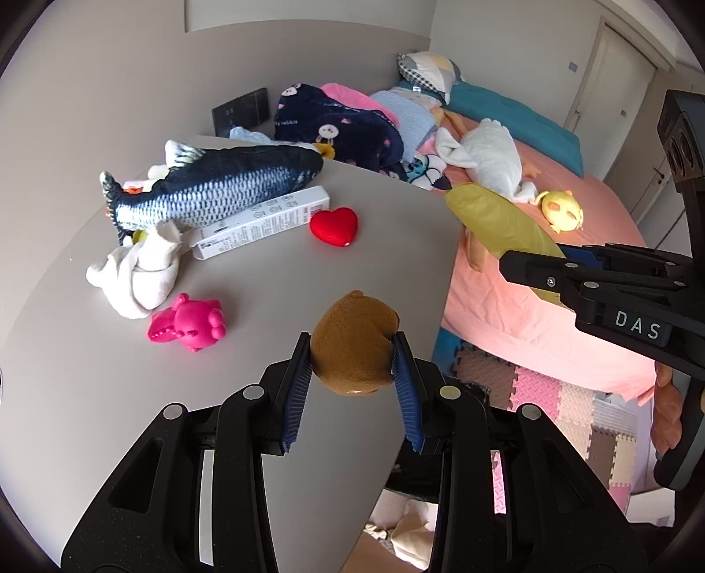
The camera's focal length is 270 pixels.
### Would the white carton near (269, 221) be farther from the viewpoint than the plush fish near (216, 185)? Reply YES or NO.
YES

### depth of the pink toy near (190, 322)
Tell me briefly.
Close to 16.5 centimetres.

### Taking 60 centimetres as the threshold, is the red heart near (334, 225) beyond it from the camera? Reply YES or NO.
NO

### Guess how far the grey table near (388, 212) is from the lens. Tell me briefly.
30.7 centimetres.

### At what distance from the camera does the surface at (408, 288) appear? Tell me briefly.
Looks like 24.7 centimetres.

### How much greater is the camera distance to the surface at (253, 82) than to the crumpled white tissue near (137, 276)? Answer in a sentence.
My estimate is 29.4 centimetres.

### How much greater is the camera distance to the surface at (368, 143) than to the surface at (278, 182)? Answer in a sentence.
I'd say 24.5 centimetres.

